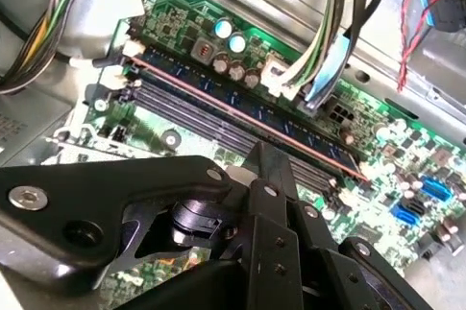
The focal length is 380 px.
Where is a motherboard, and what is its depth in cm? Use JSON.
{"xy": [191, 89], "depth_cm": 18.4}
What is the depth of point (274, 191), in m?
0.13
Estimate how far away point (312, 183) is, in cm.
23.8
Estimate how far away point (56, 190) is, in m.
0.07
